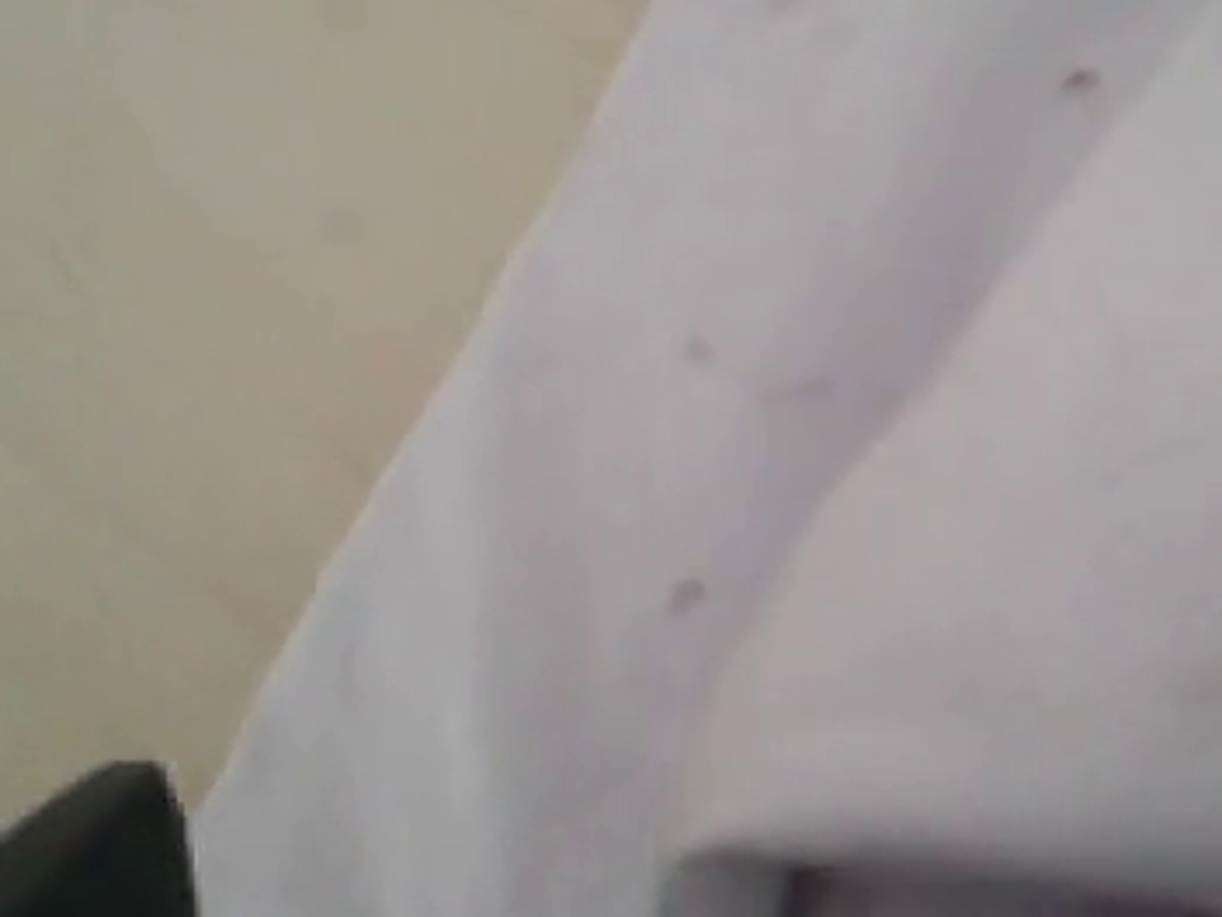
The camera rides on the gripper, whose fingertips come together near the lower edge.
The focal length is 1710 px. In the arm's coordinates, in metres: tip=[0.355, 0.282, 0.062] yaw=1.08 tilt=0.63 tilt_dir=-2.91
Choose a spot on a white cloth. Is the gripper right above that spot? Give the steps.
White cloth: pixel (880, 484)
Where the gripper would land: (1014, 809)
Offset right in the picture ~ -0.014 m
Offset up in the picture ~ 0.033 m
Picture right, in the arm's axes = (cos(yaw), sin(yaw)) = (cos(1.08), sin(1.08)) = (0.471, 0.882)
Picture up, in the arm's axes = (-sin(yaw), cos(yaw)) = (-0.882, 0.471)
Move = offset right * picture right + offset up * picture up = -0.014 * (0.471, 0.882) + 0.033 * (-0.882, 0.471) = (-0.036, 0.003) m
Goal = tip + move = (0.355, 0.282) + (-0.036, 0.003) = (0.319, 0.285) m
Length of the move = sqrt((-0.036)**2 + 0.003**2) = 0.036 m
Lined up (within 0.02 m)? 0.036 >= 0.02, so no
